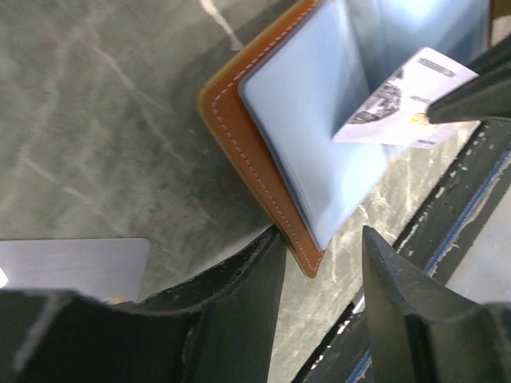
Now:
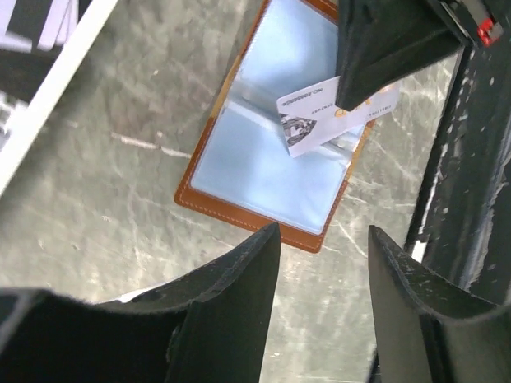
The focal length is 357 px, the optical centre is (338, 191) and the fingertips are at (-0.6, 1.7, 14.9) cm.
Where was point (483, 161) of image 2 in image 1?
[451, 217]
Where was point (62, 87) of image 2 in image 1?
out of view
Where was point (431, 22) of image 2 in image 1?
out of view
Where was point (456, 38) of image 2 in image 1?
out of view
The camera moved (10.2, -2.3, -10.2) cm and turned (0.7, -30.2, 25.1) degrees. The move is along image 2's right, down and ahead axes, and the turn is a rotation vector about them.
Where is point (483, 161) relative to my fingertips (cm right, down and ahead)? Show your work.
Same point in image 1: (451, 217)
Lens distortion: small
Corrected for the turn = (451, 217) rotated by (-0.7, 30.2, -25.1) degrees = (725, 109)
Parallax in x = 725 - 483 = 242 px
Pixels from centre = 725 - 338 = 387 px
Depth = (focal length × move right - pixels from centre × move ahead) / parallax = (357 × 10.2 - 387 × (-10.2)) / 242 = (3641.4 - (-3947.4)) / 242 = 7588.8 / 242 = 31.4 cm
Right of the camera ≈ 12.9 cm
Down from the camera ≈ -2.6 cm
Offset = (right, down, depth) - fingertips = (12.9, -2.6, 31.4) - (-0.6, 1.7, 14.9) = (13.5, -4.3, 16.5) cm
If I closed now, would that point be between the fingertips? no
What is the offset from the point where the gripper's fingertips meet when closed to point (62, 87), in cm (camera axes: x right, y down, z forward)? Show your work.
Same point in image 1: out of view, so can't triangulate
Estimated depth ≈ 16.1 cm
Right of the camera ≈ -12.6 cm
Down from the camera ≈ -4.8 cm
Offset = (right, down, depth) - fingertips = (-12.6, -4.8, 16.1) - (-0.6, 1.7, 14.9) = (-12.0, -6.5, 1.2) cm
If I closed now, would that point be between the fingertips? no
